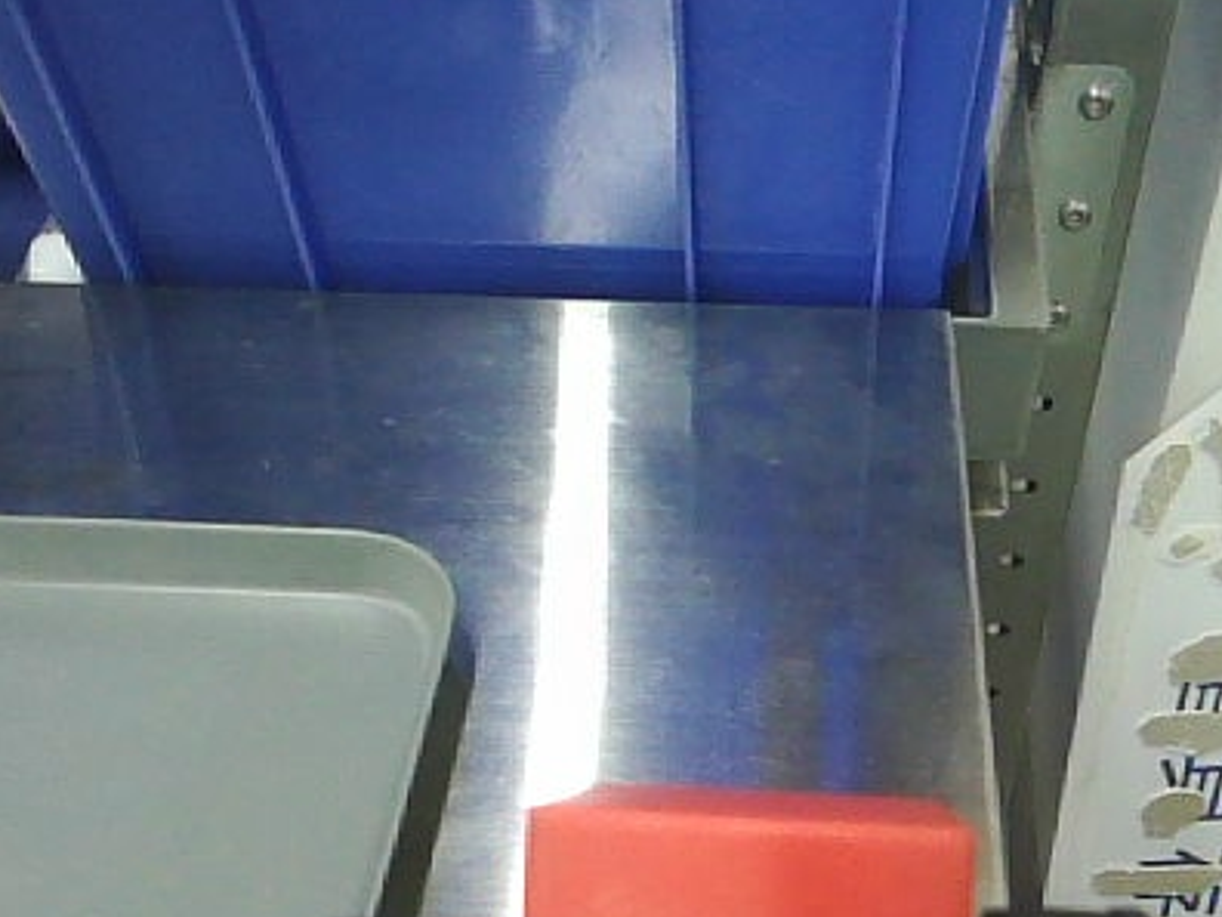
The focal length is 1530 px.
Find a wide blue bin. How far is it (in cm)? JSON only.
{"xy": [723, 109], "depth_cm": 50.2}
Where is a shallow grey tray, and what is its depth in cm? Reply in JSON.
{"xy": [78, 773], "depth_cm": 37.2}
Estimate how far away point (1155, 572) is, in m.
0.868
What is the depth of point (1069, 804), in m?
0.993
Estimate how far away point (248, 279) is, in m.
0.555
